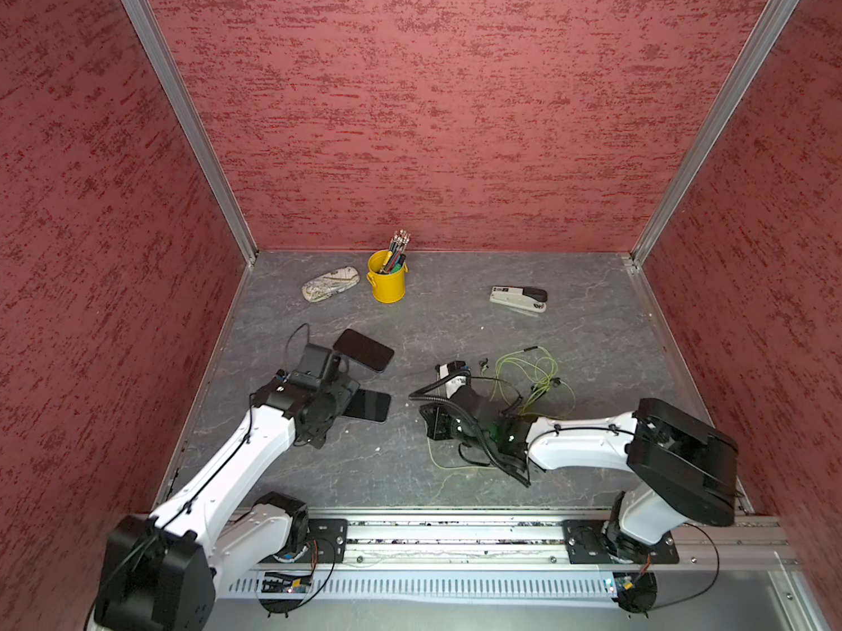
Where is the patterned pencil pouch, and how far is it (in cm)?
(336, 280), 112.6 cm
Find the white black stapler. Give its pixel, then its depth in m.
(524, 298), 1.088 m
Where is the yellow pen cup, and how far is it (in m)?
(387, 288), 1.086 m
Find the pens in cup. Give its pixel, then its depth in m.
(394, 260), 1.049 m
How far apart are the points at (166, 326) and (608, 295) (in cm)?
111.2
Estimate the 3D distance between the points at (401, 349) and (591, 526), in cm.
54.4
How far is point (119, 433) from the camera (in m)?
0.739
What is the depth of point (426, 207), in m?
1.138
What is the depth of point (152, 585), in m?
0.419
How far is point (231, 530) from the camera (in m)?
0.553
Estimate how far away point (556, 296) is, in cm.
114.5
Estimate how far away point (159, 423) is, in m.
0.860
